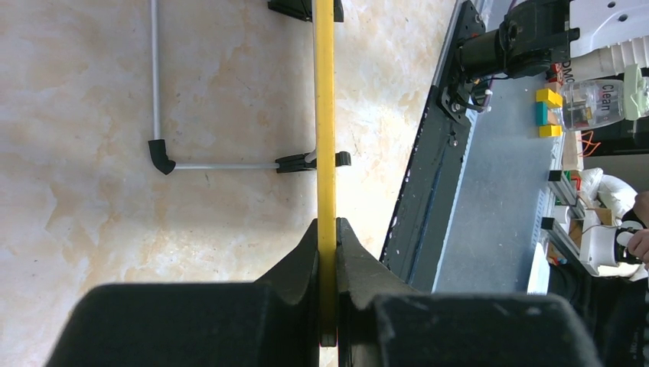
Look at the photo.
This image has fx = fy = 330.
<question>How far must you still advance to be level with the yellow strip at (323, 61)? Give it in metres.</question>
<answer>0.015</answer>
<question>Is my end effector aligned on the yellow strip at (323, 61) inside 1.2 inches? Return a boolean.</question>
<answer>false</answer>
